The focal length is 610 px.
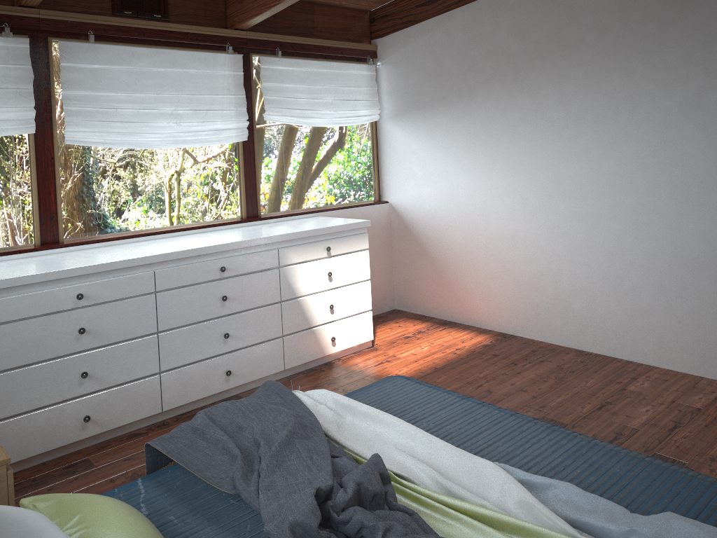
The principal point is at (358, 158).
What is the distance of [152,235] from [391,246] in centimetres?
210

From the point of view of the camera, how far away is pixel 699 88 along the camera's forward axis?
133 inches

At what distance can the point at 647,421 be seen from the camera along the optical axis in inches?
115

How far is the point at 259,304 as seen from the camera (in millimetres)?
3599

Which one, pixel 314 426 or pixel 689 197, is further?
pixel 689 197

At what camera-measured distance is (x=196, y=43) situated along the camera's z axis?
409 cm

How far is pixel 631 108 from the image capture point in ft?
12.0

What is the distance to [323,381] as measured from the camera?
365 cm

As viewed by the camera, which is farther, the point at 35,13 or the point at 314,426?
the point at 35,13

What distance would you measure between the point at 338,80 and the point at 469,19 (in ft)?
3.70

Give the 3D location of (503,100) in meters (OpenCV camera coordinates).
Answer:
(1.02, -0.41, 4.32)

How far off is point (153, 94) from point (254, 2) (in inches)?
35.8

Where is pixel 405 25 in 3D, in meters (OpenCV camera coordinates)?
(0.39, -1.09, 5.03)

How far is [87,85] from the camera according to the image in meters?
3.59

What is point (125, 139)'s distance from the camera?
3721 mm

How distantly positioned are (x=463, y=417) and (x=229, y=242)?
168 cm

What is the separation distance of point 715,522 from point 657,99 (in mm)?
2413

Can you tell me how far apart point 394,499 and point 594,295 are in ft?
8.63

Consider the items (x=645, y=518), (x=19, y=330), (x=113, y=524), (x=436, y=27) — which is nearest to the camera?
(x=113, y=524)

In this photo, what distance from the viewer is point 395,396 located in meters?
2.63

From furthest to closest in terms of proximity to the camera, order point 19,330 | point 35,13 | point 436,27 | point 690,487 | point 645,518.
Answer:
point 436,27 > point 35,13 > point 19,330 > point 690,487 > point 645,518

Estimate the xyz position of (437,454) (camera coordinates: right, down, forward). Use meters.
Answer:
(0.26, 0.98, 2.01)

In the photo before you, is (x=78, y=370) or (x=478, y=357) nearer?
(x=78, y=370)
